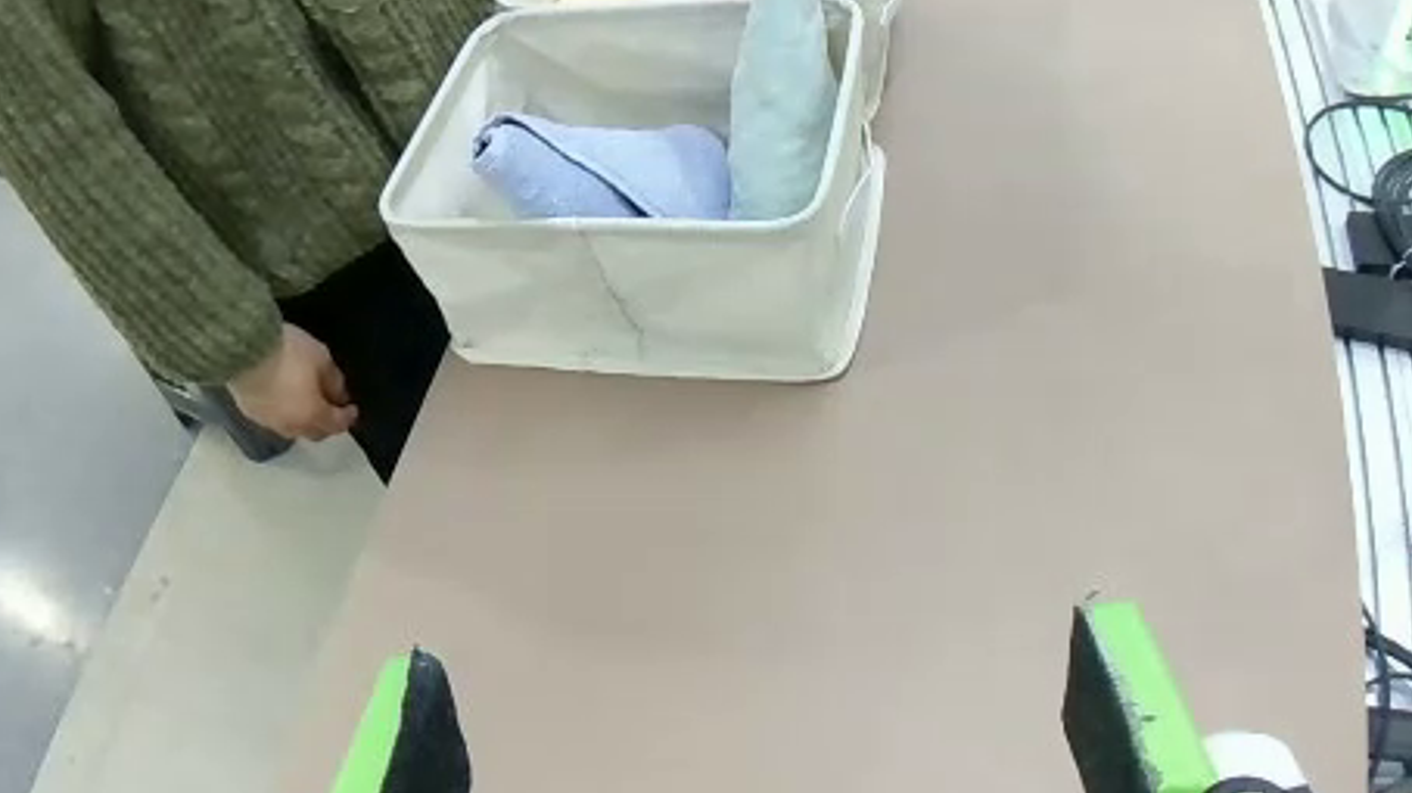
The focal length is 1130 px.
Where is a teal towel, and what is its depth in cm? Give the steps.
Pixel: (782, 88)
Opposite edges: (739, 68), (832, 73)
Size in the image = sqrt((832 - 739)**2 + (73 - 68)**2) = 93 px
Real size ~ 5.8 cm
Distance = focal length * real size / size in the image = 1130 * 5.8 / 93 = 70.5 cm
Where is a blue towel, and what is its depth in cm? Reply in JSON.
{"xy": [555, 169], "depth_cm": 64.4}
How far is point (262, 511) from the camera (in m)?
1.898
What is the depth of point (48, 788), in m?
1.611
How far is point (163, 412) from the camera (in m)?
2.115
